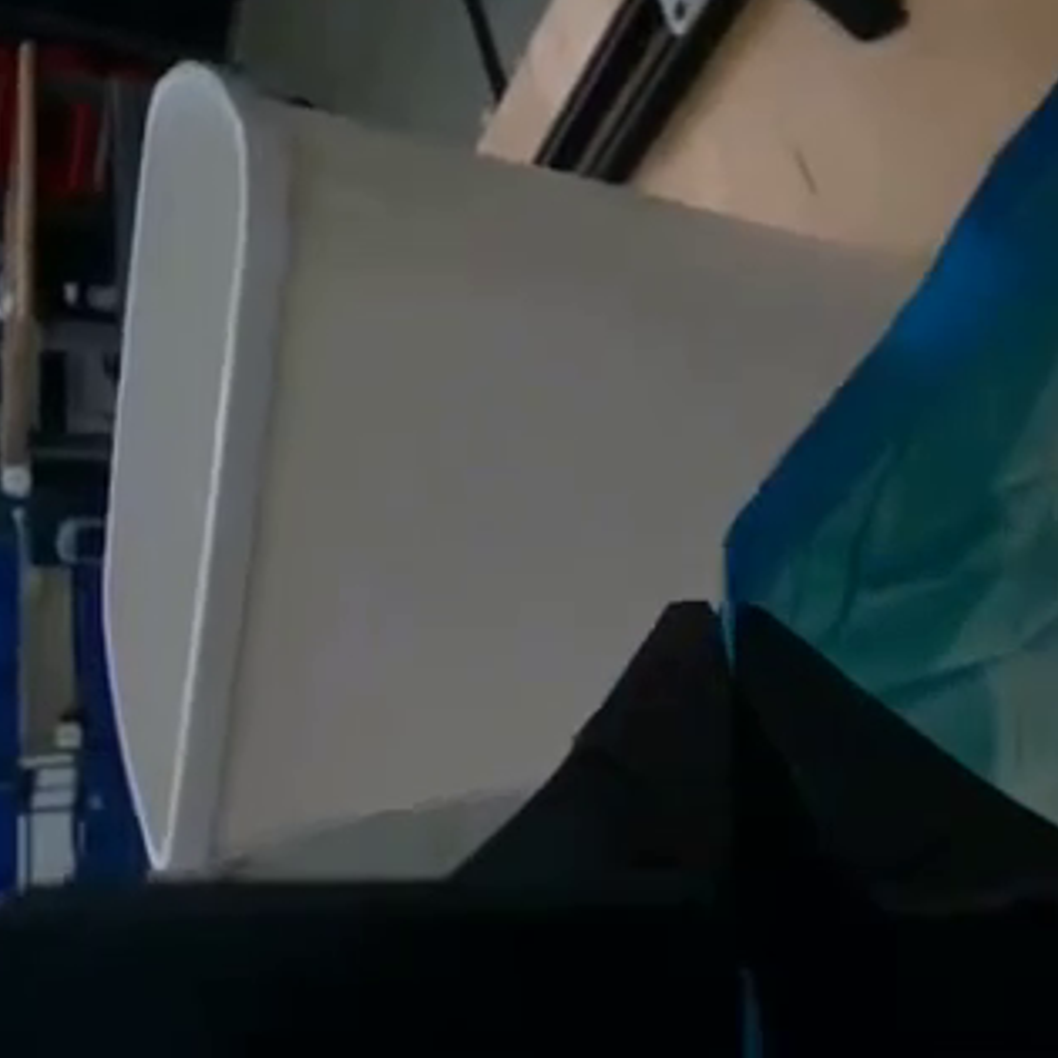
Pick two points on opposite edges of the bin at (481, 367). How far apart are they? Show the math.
Physical span ≈ 19.0 cm
Edges: (373, 813), (541, 173)
Span in the image = √((541 - 373)² + (813 - 173)²) = 662 px
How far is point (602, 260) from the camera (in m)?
0.303
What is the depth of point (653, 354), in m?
0.308
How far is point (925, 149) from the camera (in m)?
0.456
